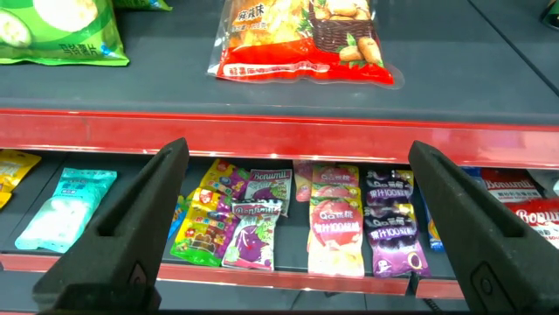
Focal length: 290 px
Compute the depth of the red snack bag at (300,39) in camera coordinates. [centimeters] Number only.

27.3

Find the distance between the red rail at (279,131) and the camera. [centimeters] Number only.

26.4

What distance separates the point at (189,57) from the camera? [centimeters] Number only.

32.8

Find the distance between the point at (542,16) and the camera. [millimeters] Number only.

381

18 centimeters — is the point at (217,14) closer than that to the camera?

no

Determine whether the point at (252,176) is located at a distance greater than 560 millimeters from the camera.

yes

